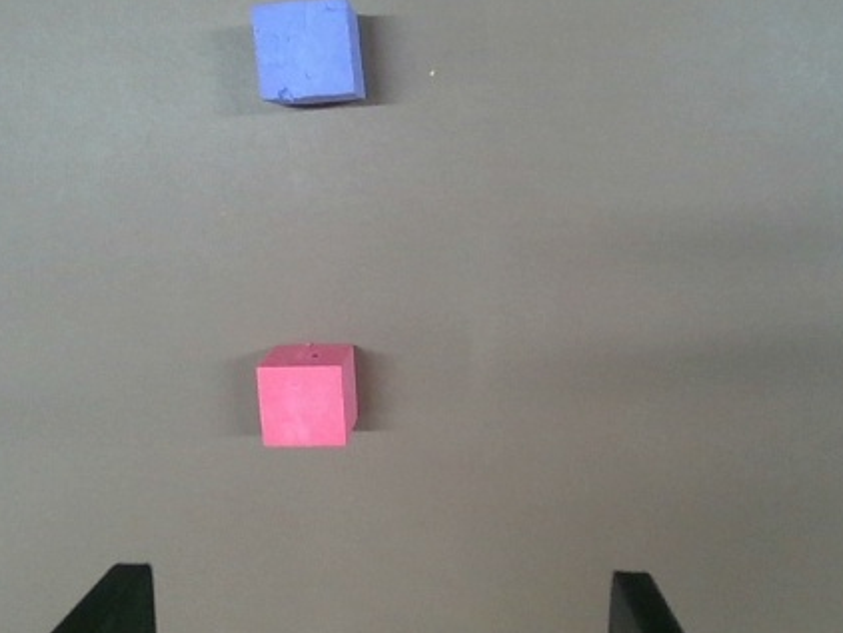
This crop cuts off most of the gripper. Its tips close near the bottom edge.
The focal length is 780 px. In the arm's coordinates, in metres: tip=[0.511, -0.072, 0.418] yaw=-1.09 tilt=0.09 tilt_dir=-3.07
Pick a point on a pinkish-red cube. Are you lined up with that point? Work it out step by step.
Pinkish-red cube: at (308, 402)
Where the gripper would land: (439, 307)
Offset right in the picture ≈ -0.090 m
Offset up in the picture ≈ -0.057 m
Picture right, in the arm's axes = (cos(yaw), sin(yaw)) = (cos(-1.09), sin(-1.09)) = (0.462, -0.887)
Picture up, in the arm's axes = (-sin(yaw), cos(yaw)) = (0.887, 0.462)
Move = offset right · picture right + offset up · picture up = -0.090 · (0.462, -0.887) + (-0.057) · (0.887, 0.462) = (-0.092, 0.053) m
Target = tip + move = (0.511, -0.072) + (-0.092, 0.053) = (0.419, -0.019) m
Distance to move = √((-0.092)² + 0.053²) = 0.106 m
Lined up (within 0.02 m)? 0.106 ≥ 0.02, so no
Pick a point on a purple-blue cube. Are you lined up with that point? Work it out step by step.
Purple-blue cube: at (308, 38)
Where the gripper would land: (439, 307)
Offset right in the picture ≈ -0.077 m
Offset up in the picture ≈ 0.183 m
Picture right, in the arm's axes = (cos(yaw), sin(yaw)) = (cos(-1.09), sin(-1.09)) = (0.462, -0.887)
Picture up, in the arm's axes = (-sin(yaw), cos(yaw)) = (0.887, 0.462)
Move = offset right · picture right + offset up · picture up = -0.077 · (0.462, -0.887) + 0.183 · (0.887, 0.462) = (0.127, 0.153) m
Target = tip + move = (0.511, -0.072) + (0.127, 0.153) = (0.638, 0.081) m
Distance to move = √(0.127² + 0.153²) = 0.199 m
Lined up (within 0.02 m)? 0.199 ≥ 0.02, so no
